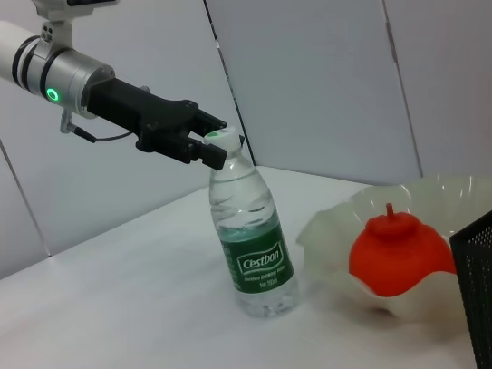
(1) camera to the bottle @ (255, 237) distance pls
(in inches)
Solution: 19.3 in
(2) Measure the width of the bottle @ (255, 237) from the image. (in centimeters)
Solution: 6.1 cm
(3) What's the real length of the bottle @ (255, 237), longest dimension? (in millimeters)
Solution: 182 mm
